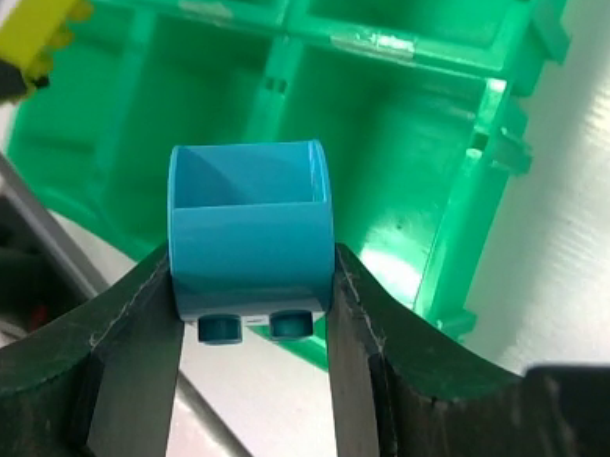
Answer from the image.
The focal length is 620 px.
Question: quick check: the light blue brick near (247, 223) or the yellow-green brick near (38, 21) closer to cam? Answer in a sentence.
Answer: The light blue brick is the nearer one.

Question: quick check: the surface at (470, 180) or the surface at (35, 376) closer to cam? Answer in a sentence.
Answer: The surface at (35, 376) is the nearer one.

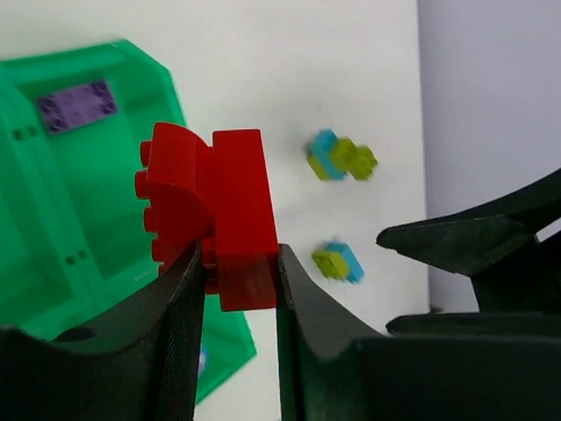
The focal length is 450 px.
Question: quick check: the surface at (266, 369) or the red lego near (221, 210) closer to cam? Answer in a sentence.
Answer: The red lego near (221, 210) is the nearer one.

Question: quick check: the surface at (164, 301) or the surface at (125, 103) closer to cam? Answer in a sentence.
Answer: The surface at (164, 301) is the nearer one.

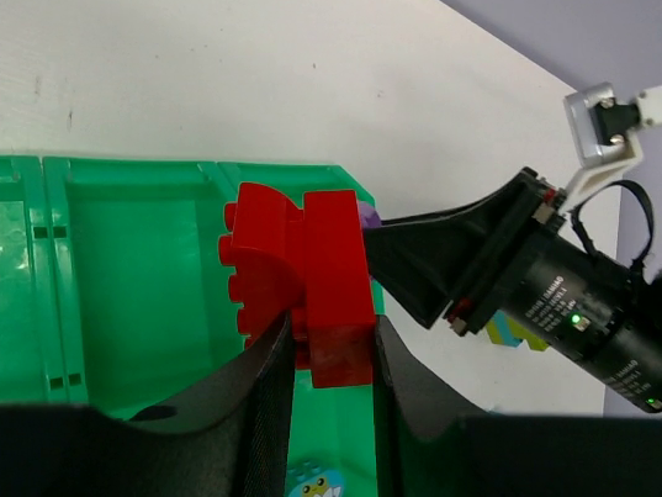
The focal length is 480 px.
Question: quick check: the red brick near (307, 279) or the surface at (134, 336) closer to cam? Answer in a sentence.
Answer: The red brick near (307, 279) is the nearer one.

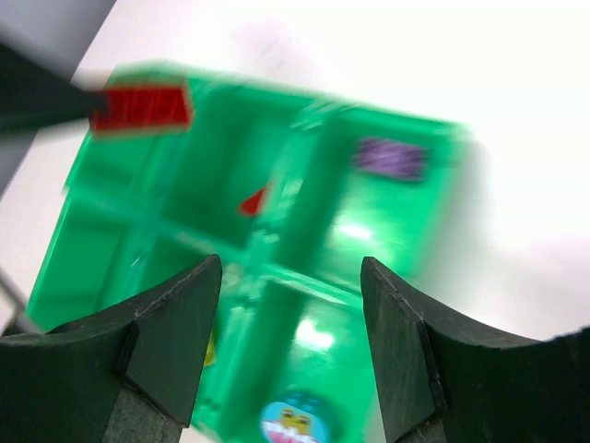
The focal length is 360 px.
Question: quick check: the tray near (101, 231) or the surface at (402, 94) closer to cam? Answer in a sentence.
Answer: The surface at (402, 94) is the nearer one.

